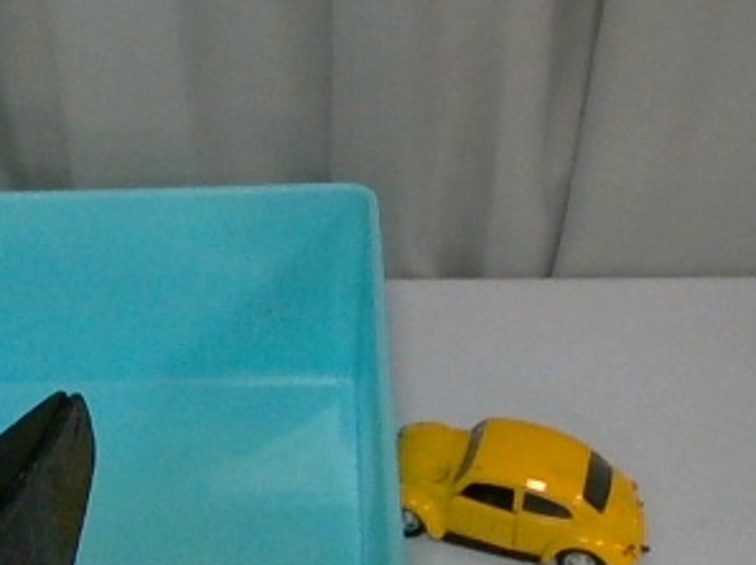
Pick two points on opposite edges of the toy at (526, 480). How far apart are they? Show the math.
True span: about 5.1 cm
Edge pixels: (507, 556), (541, 425)
Span in pixels = sqrt((541 - 507)^2 + (556 - 425)^2) = 135 px
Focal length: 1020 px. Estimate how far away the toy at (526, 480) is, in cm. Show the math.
Distance = focal length * true span / span in pixels = 1020 * 5.1 / 135 = 38.5 cm
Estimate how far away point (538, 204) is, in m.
0.515
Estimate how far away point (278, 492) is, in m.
0.416
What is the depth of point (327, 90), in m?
0.477
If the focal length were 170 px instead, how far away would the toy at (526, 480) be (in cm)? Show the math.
Distance = focal length * true span / span in pixels = 170 * 5.1 / 135 = 6.4 cm
